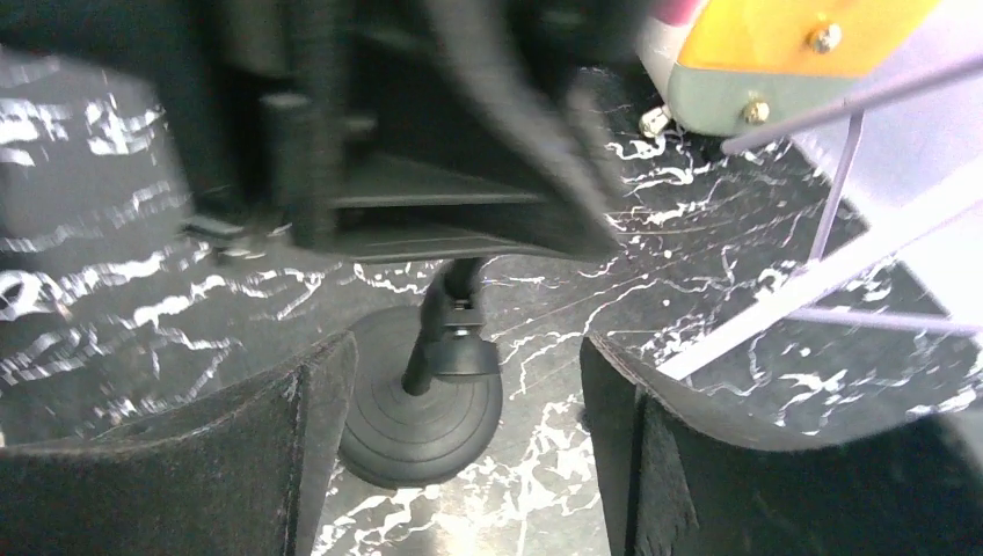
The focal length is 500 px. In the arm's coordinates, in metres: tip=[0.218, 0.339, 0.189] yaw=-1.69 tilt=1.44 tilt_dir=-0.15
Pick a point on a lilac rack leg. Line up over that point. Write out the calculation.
Lilac rack leg: at (953, 197)
Where the gripper would land: (448, 384)
Offset right in the picture ≈ 0.215 m
Offset up in the picture ≈ 0.083 m
Picture right, in the arm's axes = (cos(yaw), sin(yaw)) = (cos(-1.69), sin(-1.69)) = (-0.119, -0.993)
Picture up, in the arm's axes = (-sin(yaw), cos(yaw)) = (0.993, -0.119)
Move = offset right × picture right + offset up × picture up = 0.215 × (-0.119, -0.993) + 0.083 × (0.993, -0.119) = (0.057, -0.223) m
Target = tip + move = (0.218, 0.339) + (0.057, -0.223) = (0.275, 0.116) m
Length of the move = √(0.057² + (-0.223)²) = 0.230 m
Already lined up (within 0.02 m)? 0.230 ≥ 0.02, so no
